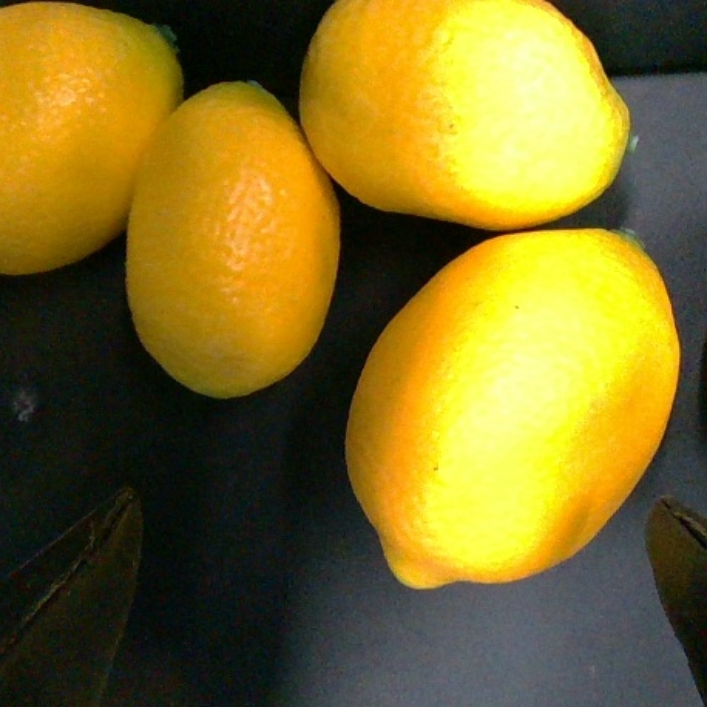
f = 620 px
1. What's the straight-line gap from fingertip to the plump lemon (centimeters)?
3.4 centimetres
